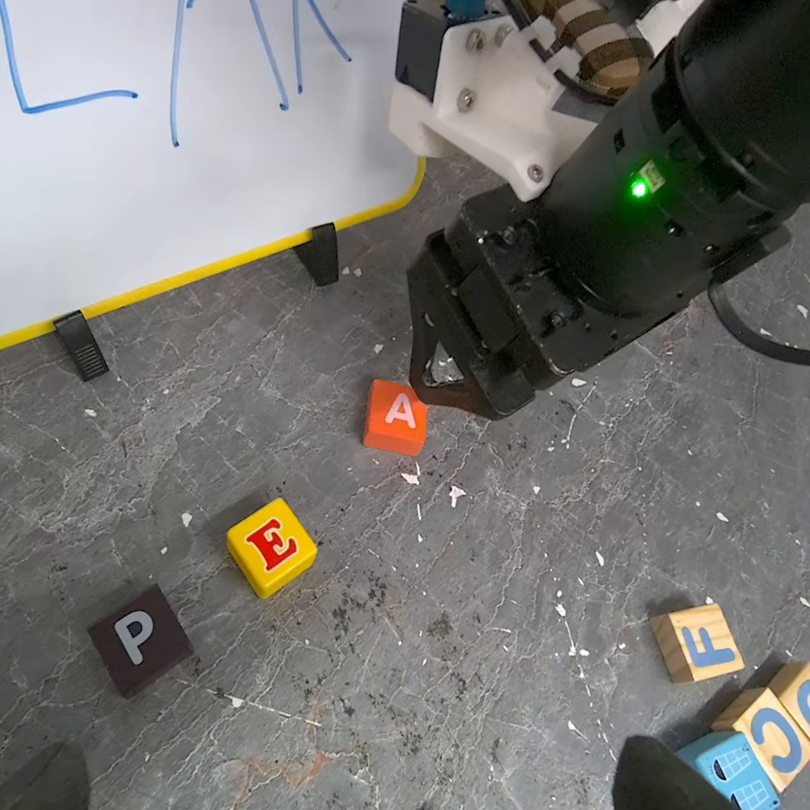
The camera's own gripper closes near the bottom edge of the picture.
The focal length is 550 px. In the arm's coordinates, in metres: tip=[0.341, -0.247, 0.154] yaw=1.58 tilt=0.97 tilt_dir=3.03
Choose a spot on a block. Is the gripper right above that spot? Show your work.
Block: pixel (395, 416)
Spot straight below the gripper: (293, 781)
Error right in the image ~ 0.042 m
Error up in the image ~ 0.153 m
Image right, in the arm's axes = (cos(yaw), sin(yaw)) = (cos(1.58), sin(1.58)) = (-0.009, 1.000)
Image up, in the arm's axes = (-sin(yaw), cos(yaw)) = (-1.000, -0.009)
Move = error right * image right + error up * image up = 0.042 * (-0.009, 1.000) + 0.153 * (-1.000, -0.009) = (-0.153, 0.041) m
New position = tip + move = (0.341, -0.247) + (-0.153, 0.041) = (0.188, -0.206) m
Distance to move = sqrt((-0.153)**2 + 0.041**2) = 0.158 m
Lined up (within 0.02 m)? 0.158 >= 0.02, so no
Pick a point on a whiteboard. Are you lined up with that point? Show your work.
Whiteboard: pixel (11, 195)
Spot straight below the gripper: (293, 781)
Error right in the image ~ -0.129 m
Error up in the image ~ 0.195 m
Image right, in the arm's axes = (cos(yaw), sin(yaw)) = (cos(1.58), sin(1.58)) = (-0.009, 1.000)
Image up, in the arm's axes = (-sin(yaw), cos(yaw)) = (-1.000, -0.009)
Move = error right * image right + error up * image up = -0.129 * (-0.009, 1.000) + 0.195 * (-1.000, -0.009) = (-0.194, -0.131) m
New position = tip + move = (0.341, -0.247) + (-0.194, -0.131) = (0.147, -0.378) m
Distance to move = sqrt((-0.194)**2 + (-0.131)**2) = 0.234 m
Lined up (within 0.02 m)? 0.234 >= 0.02, so no
